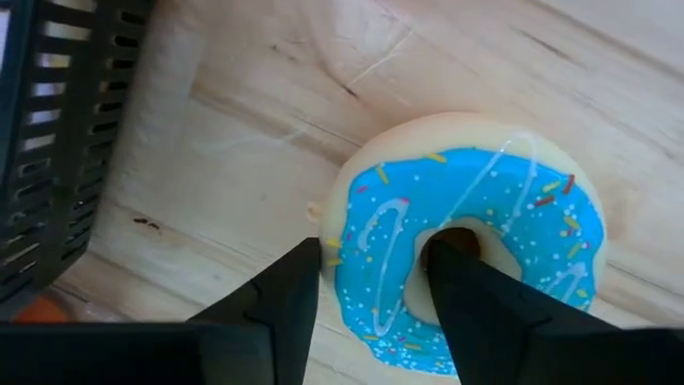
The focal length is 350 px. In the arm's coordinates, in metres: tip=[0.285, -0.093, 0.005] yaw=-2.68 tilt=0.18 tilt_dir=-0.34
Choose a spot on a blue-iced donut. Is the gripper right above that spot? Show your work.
Blue-iced donut: at (502, 193)
Where the gripper would land: (375, 252)
Offset right in the picture ≈ 0.030 m
Offset up in the picture ≈ 0.024 m
Picture right, in the arm's axes = (cos(yaw), sin(yaw)) = (cos(-2.68), sin(-2.68)) = (-0.895, -0.445)
Picture up, in the arm's axes = (-sin(yaw), cos(yaw)) = (0.445, -0.895)
Move = offset right * picture right + offset up * picture up = 0.030 * (-0.895, -0.445) + 0.024 * (0.445, -0.895) = (-0.016, -0.035) m
New position = tip + move = (0.285, -0.093) + (-0.016, -0.035) = (0.269, -0.128) m
Length of the move = sqrt((-0.016)^2 + (-0.035)^2) = 0.038 m
Lined up (within 0.02 m)? 0.038 >= 0.02, so no
